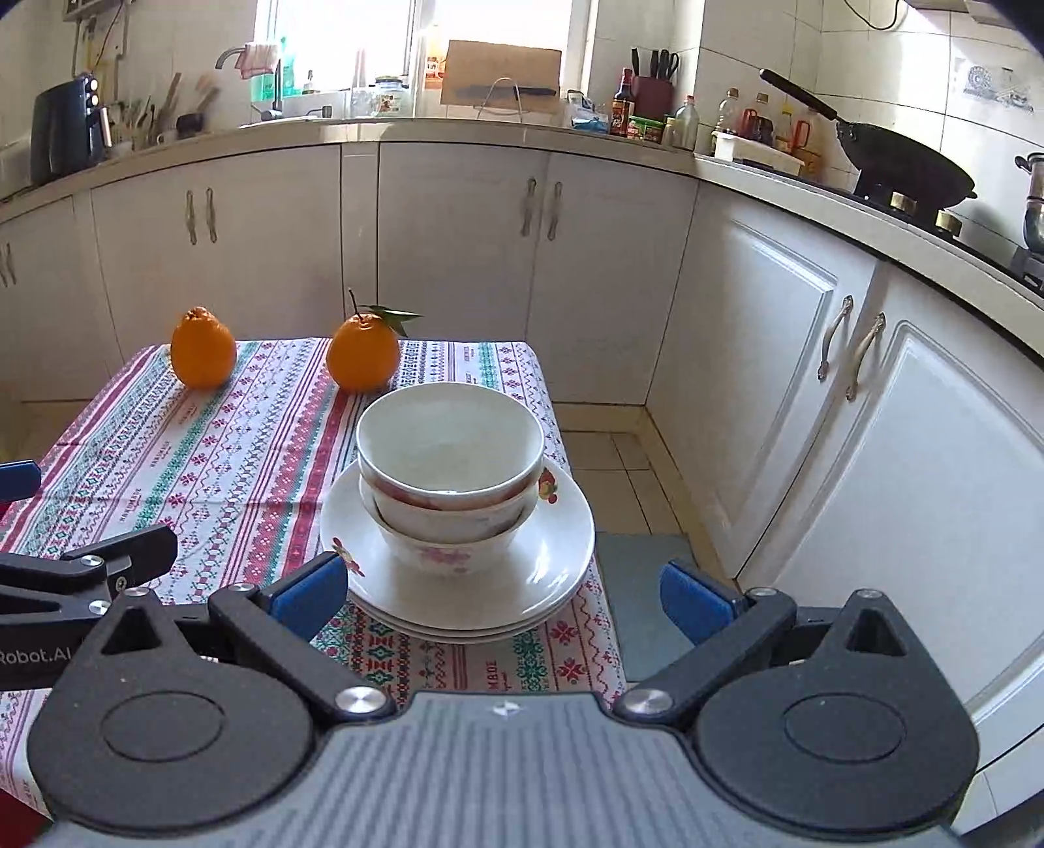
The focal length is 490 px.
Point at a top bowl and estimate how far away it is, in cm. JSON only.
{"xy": [436, 445], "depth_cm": 31.3}
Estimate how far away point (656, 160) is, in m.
0.919
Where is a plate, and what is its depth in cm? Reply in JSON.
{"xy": [541, 566], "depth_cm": 31.3}
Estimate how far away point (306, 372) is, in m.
0.524
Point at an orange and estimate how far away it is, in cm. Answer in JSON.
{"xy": [364, 348], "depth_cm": 46.8}
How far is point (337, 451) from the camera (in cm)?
42.4
